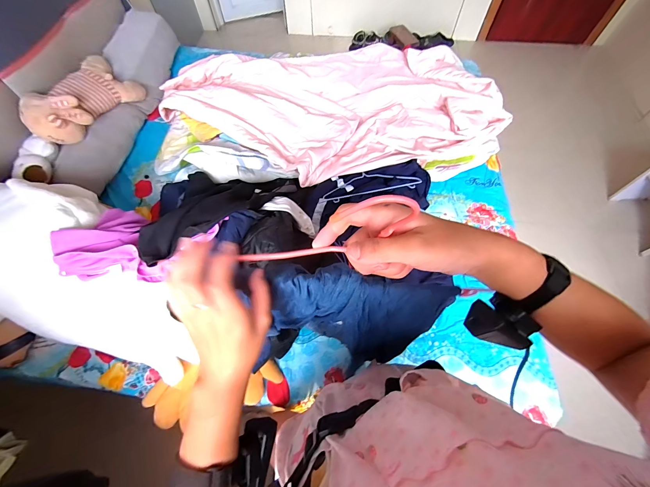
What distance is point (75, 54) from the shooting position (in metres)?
1.257

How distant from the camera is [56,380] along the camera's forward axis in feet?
3.005

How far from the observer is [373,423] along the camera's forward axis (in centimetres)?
30.8

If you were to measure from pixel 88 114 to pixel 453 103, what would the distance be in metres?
1.519

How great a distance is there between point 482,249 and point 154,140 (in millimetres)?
1567

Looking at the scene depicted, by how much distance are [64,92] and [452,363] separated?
1.707 m

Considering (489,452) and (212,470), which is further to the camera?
(212,470)

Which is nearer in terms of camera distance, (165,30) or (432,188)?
(432,188)

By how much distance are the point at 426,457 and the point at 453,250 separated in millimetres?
177

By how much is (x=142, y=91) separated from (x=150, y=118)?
0.123 metres

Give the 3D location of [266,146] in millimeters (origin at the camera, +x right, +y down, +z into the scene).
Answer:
(-244, -406, 1204)

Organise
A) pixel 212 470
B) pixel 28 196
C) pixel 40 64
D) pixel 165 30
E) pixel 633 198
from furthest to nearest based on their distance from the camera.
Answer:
pixel 633 198
pixel 165 30
pixel 40 64
pixel 28 196
pixel 212 470

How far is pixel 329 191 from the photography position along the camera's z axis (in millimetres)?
1144

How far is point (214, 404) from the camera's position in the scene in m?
0.288

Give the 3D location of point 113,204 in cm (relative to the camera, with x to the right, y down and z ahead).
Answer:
(-88.5, -16.4, 120.5)

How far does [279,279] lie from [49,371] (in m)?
1.075

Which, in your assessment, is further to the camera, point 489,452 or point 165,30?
point 165,30

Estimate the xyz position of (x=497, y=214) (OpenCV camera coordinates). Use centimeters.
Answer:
(69.9, -11.8, 116.9)

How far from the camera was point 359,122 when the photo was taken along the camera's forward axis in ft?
4.309

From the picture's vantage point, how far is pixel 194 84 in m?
1.440

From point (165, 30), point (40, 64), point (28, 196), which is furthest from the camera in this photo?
point (165, 30)

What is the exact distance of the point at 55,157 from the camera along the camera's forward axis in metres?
1.118

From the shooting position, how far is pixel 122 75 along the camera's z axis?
138.5 cm
